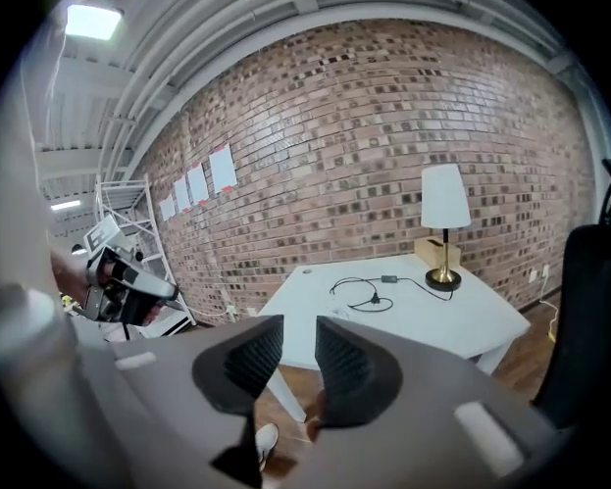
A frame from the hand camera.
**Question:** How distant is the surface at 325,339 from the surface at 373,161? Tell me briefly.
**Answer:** Around 0.795 m, point to point.

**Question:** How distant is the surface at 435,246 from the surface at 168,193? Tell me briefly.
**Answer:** Around 2.059 m, point to point.

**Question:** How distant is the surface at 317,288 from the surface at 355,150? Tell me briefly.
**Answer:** Around 0.686 m, point to point.

